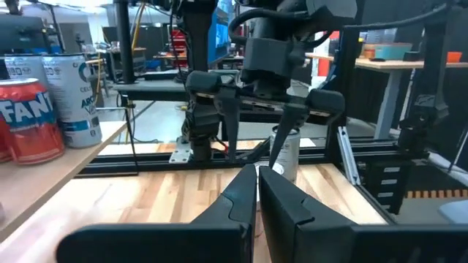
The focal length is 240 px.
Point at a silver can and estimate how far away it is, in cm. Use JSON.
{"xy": [67, 69], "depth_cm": 36.5}
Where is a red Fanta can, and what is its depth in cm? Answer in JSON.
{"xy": [30, 130], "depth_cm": 33.6}
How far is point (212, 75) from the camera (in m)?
0.279
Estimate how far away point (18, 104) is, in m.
0.319
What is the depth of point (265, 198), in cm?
8.7
